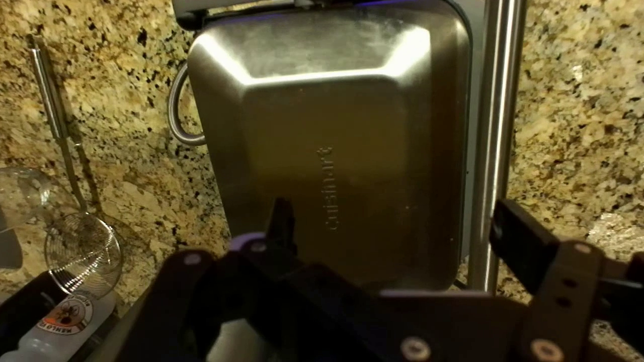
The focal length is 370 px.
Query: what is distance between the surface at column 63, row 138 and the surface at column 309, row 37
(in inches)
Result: Just about 17.2 inches.
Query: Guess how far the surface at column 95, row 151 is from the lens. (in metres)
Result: 0.540 metres or so.
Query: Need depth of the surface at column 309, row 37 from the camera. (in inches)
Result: 10.7 inches, roughly.
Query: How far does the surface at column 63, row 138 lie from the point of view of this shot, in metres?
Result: Approximately 0.520 metres.
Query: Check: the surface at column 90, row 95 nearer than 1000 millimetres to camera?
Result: Yes.
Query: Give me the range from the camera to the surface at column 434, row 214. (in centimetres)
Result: Its depth is about 31.2 centimetres.
